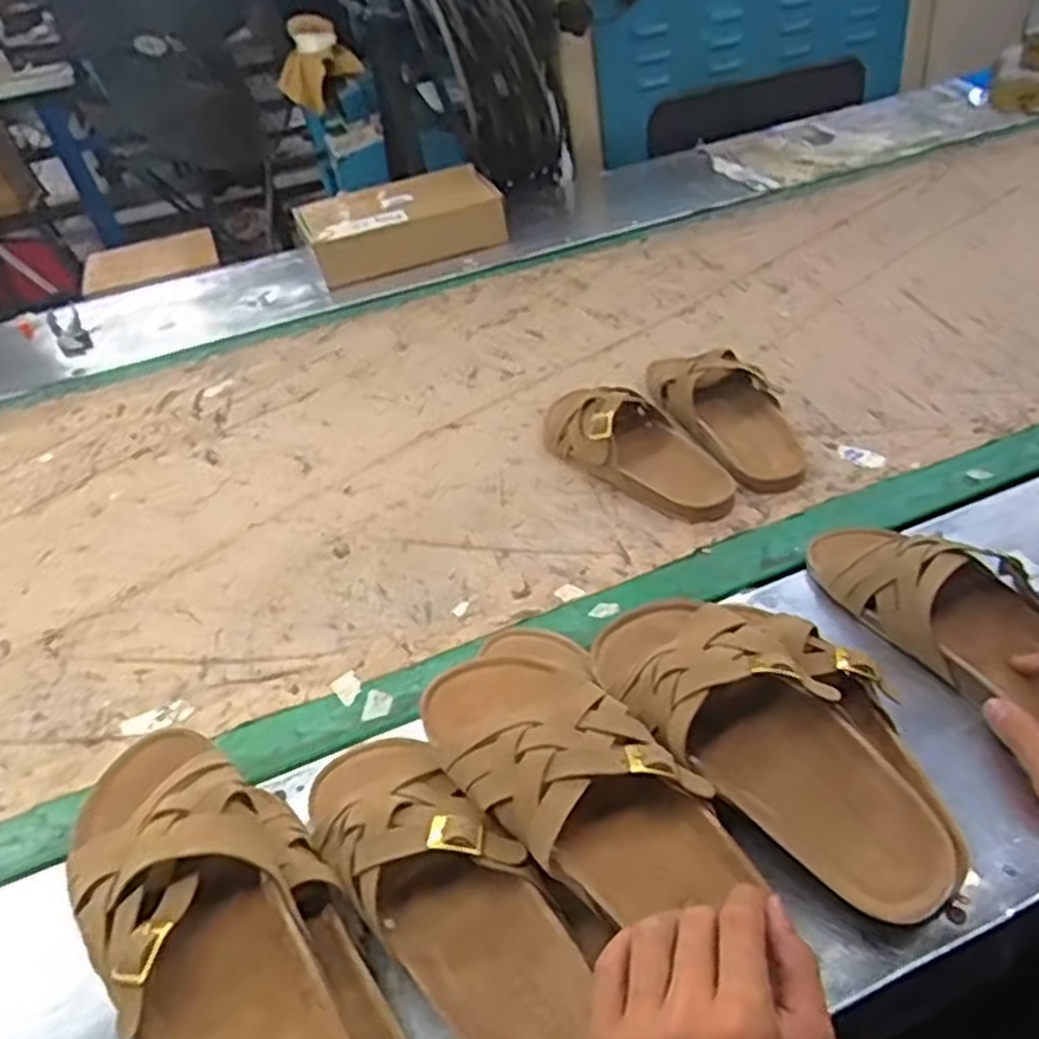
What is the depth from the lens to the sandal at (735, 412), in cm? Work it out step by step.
Edges: (663, 359), (796, 487)
True size across the view ≈ 18.9 cm
Apparent size = √((796 - 663)² + (487 - 359)²) = 185 px
Focal length ≈ 840 px
Depth = focal length · true size / apparent size = 840 · 18.9 / 185 = 85.8 cm
